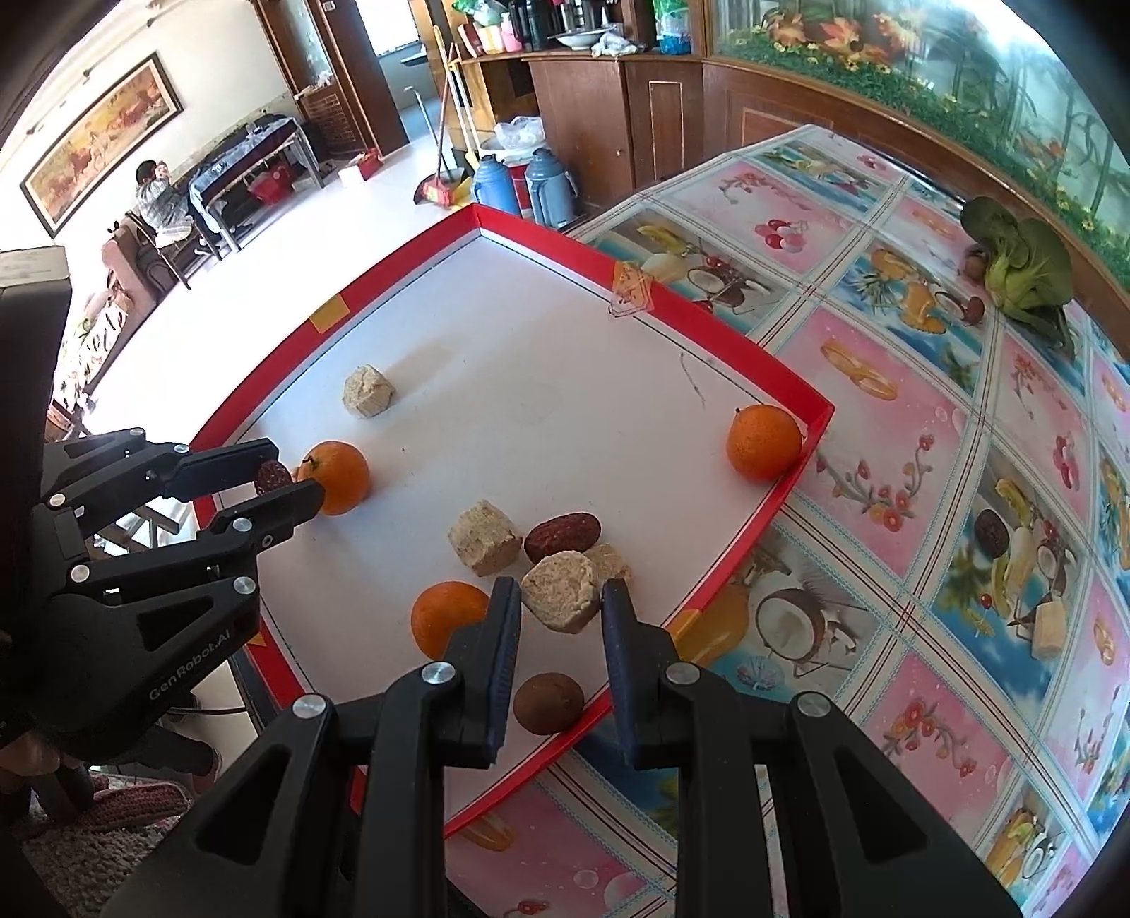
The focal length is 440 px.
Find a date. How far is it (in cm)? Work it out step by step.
Location: (563, 539)
Edge pixels: (524, 546), (600, 526)
Apparent size = sqrt((600 - 524)^2 + (546 - 526)^2) = 79 px
True size ≈ 3.1 cm
Depth = focal length * true size / apparent size = 440 * 3.1 / 79 = 17.3 cm
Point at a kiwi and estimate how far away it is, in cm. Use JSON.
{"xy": [548, 701], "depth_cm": 13.6}
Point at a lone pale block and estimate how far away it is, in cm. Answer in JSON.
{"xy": [368, 390], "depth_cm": 20.5}
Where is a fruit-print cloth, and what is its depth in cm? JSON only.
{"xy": [919, 438], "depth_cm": 18.0}
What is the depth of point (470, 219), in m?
0.26
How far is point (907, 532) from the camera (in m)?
0.16
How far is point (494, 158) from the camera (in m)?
1.27
